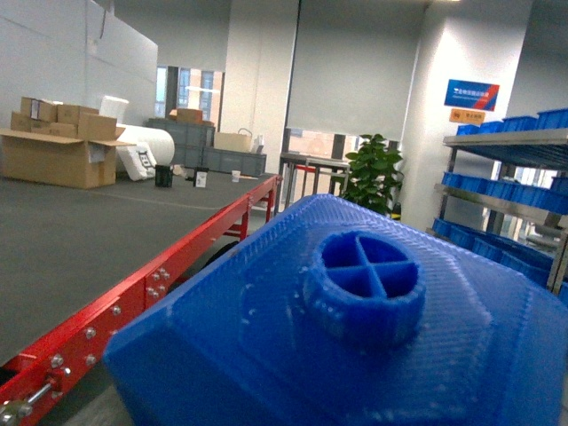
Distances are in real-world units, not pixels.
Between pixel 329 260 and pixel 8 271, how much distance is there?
978 millimetres

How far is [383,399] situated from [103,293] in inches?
32.20

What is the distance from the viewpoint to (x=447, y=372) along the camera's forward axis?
63 mm

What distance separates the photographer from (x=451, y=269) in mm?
82

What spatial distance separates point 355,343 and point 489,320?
3.0cm

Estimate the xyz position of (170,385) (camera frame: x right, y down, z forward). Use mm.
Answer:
(-23, 31, 68)

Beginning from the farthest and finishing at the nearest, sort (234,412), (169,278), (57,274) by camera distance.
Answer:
(169,278)
(57,274)
(234,412)

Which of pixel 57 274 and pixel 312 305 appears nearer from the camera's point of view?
pixel 312 305

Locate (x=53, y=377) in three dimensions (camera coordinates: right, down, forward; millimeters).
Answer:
(-363, 239, 541)

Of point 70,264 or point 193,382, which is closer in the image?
point 193,382

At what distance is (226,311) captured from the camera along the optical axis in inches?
2.79

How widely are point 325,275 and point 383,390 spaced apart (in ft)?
0.07

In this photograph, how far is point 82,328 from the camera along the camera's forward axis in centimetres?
62.5

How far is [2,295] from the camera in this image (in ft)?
2.28

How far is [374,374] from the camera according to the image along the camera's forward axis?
0.205 ft

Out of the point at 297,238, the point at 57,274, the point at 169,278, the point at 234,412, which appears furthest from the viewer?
the point at 169,278

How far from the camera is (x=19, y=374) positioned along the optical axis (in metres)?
0.50

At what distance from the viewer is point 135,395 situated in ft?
0.23

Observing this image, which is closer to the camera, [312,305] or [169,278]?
[312,305]

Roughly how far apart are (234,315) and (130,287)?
0.83m

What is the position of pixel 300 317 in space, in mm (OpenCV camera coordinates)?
(1, 18, 68)

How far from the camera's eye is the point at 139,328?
0.229ft
